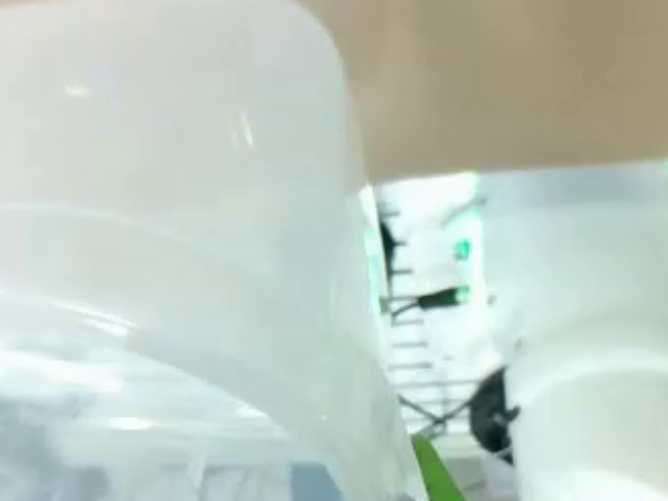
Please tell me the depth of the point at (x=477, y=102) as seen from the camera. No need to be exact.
It's 28cm away.
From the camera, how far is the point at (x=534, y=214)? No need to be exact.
Roughly 42cm.
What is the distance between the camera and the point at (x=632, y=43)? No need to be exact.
It's roughly 25cm from the lens.
